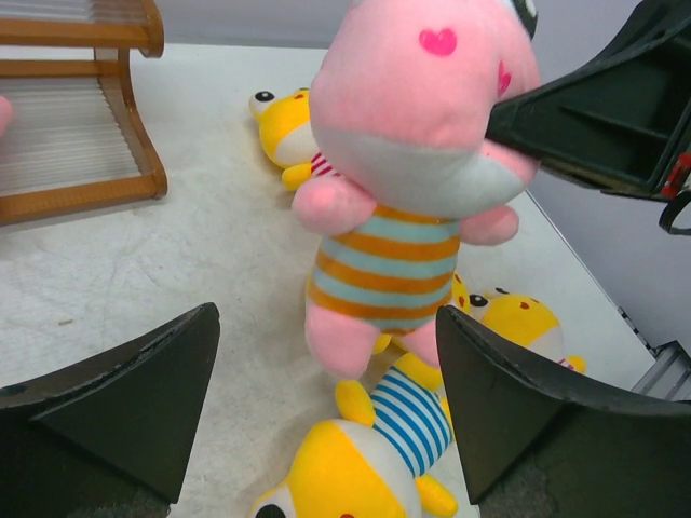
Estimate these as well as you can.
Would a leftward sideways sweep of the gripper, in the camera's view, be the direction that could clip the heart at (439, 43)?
No
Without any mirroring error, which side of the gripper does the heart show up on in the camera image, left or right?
Right
